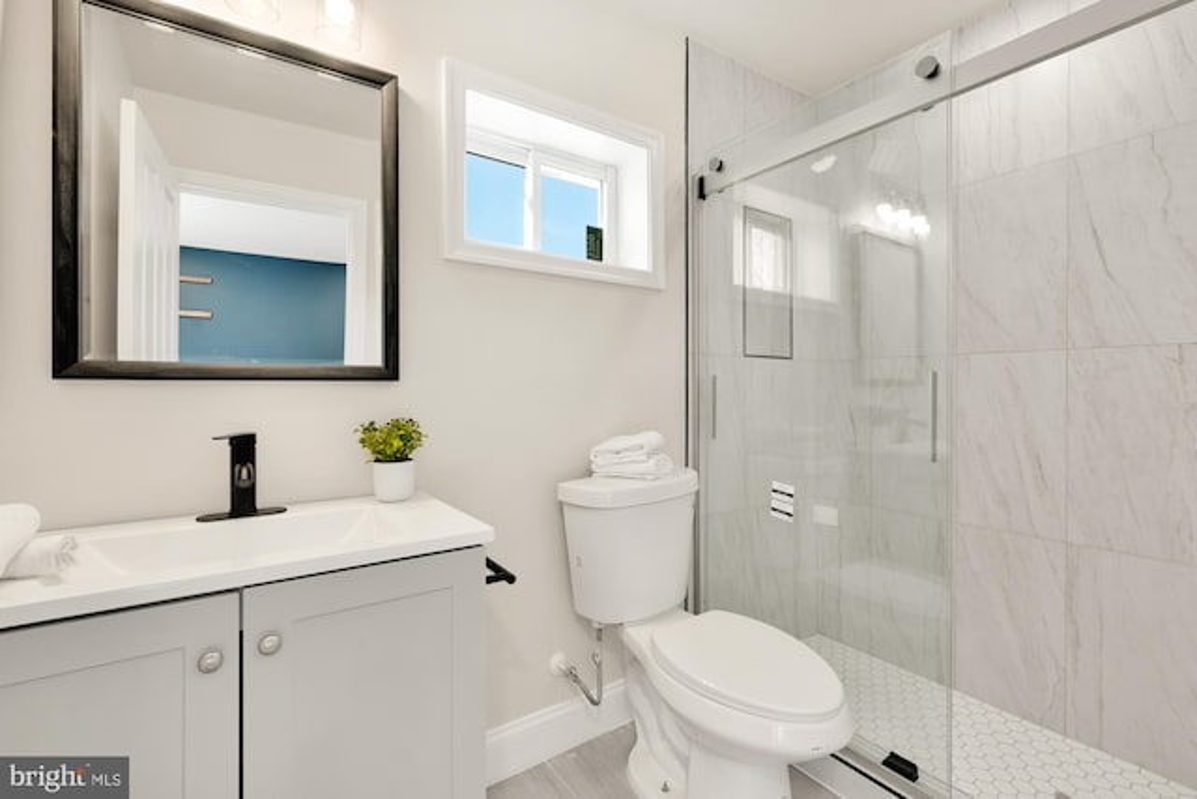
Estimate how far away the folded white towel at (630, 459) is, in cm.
167.4
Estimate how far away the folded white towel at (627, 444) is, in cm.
168.3
